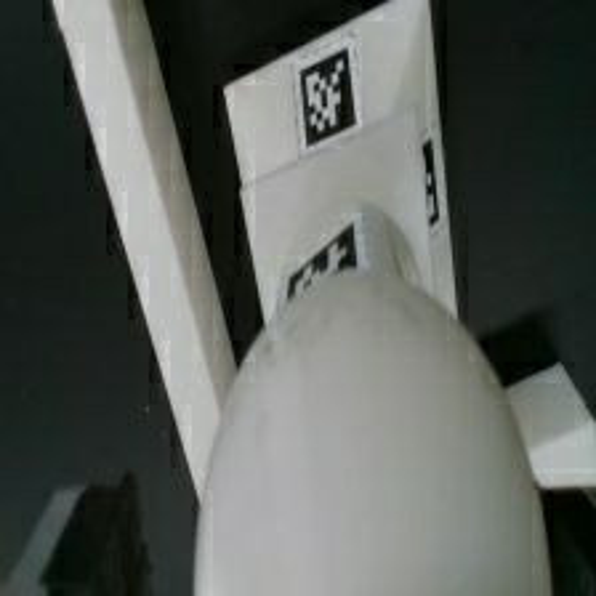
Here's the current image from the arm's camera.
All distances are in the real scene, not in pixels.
Q1. Can you measure the spot at pixel x=107, y=238 to the spot at pixel x=528, y=113? A rough figure will do.
A1. 20 centimeters.

Q2. Quick one: depth of the spot at pixel x=528, y=113? A rough figure will do.
A2. 18 centimeters.

Q3. Depth of the spot at pixel x=9, y=496 minus depth of the spot at pixel x=243, y=400? A rough figure will do.
A3. 18 centimeters.

Q4. How distant is the spot at pixel x=267, y=121 from the spot at pixel x=440, y=286? A rough figure will do.
A4. 8 centimeters.

Q5. what depth is the spot at pixel x=557, y=99 at
A rough figure will do.
A5. 18 centimeters.

